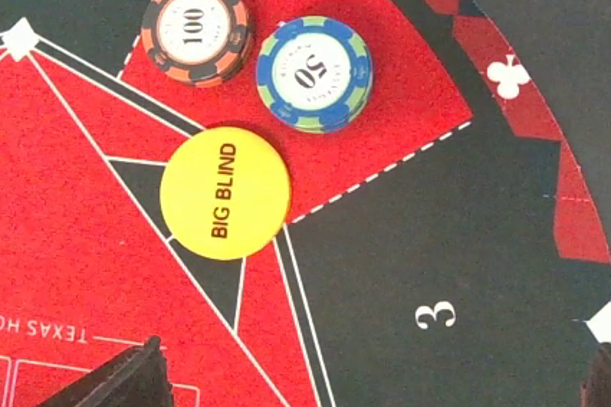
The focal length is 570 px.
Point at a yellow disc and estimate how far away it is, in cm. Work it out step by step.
Location: (224, 191)
Endpoints: (224, 127), (224, 259)
Apparent span = 259 - 127 = 132 px
Actual span ≈ 4.8 cm
Depth = focal length · actual span / apparent span = 570 · 4.8 / 132 = 20.7 cm
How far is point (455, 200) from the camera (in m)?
0.20
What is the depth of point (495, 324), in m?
0.20
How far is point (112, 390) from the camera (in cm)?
7.6
